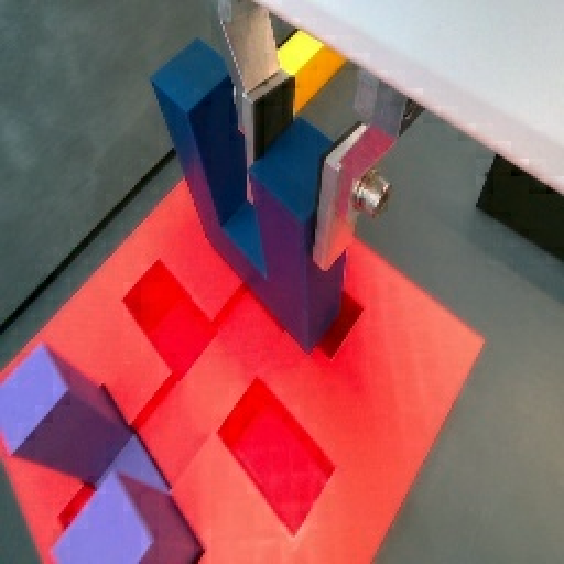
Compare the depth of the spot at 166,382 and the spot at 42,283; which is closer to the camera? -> spot at 166,382
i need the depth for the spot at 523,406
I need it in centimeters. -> 23.0
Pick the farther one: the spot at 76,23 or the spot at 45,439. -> spot at 76,23
